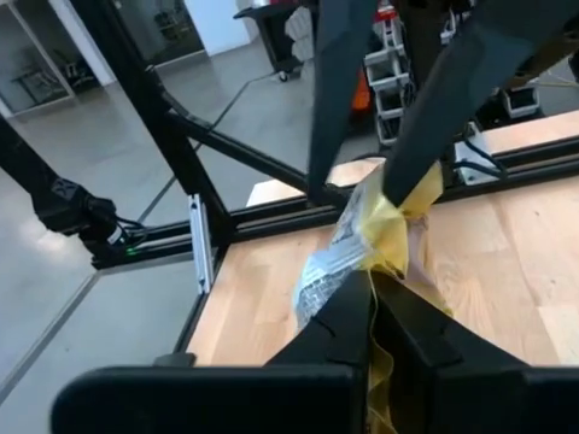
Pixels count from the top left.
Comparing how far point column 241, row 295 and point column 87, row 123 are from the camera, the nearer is point column 241, row 295.
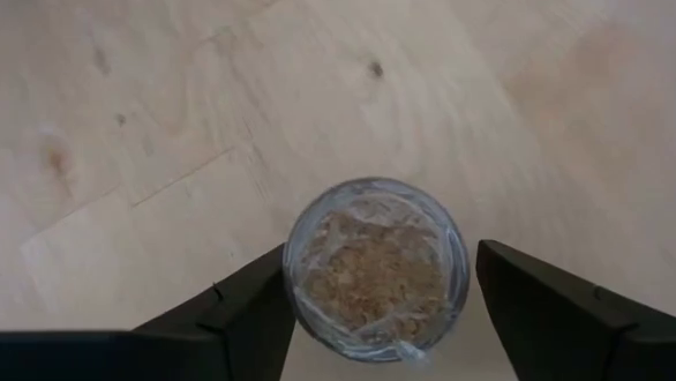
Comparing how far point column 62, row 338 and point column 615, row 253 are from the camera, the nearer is point column 62, row 338.
